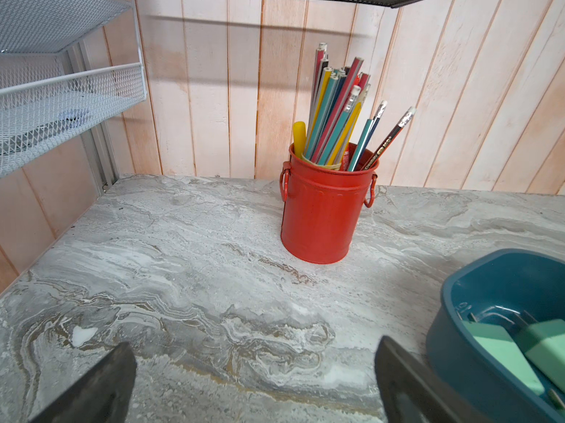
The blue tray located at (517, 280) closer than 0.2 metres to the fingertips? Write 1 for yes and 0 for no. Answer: 0
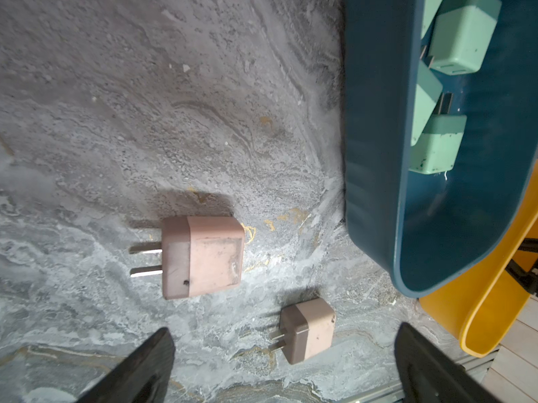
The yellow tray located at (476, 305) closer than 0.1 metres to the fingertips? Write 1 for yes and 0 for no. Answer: 0
